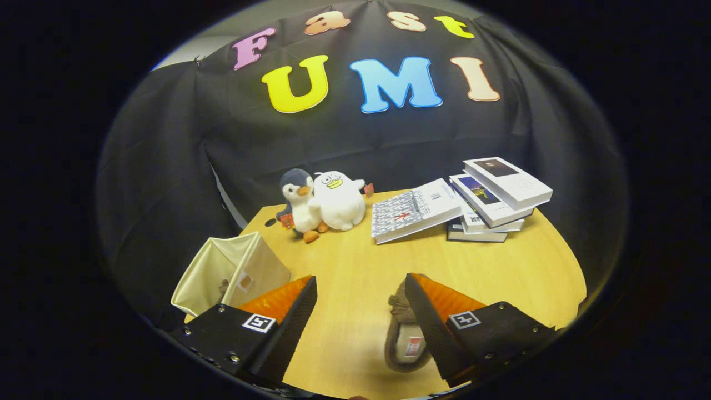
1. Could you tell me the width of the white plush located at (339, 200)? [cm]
The white plush located at (339, 200): about 15.8 cm.
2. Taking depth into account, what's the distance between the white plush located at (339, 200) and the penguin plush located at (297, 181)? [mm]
135 mm
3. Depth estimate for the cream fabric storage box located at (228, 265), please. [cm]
37.3 cm or so.
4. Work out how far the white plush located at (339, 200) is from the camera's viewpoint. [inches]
I'd say 20.2 in.
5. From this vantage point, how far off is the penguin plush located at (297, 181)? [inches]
It's roughly 19.0 in from the lens.
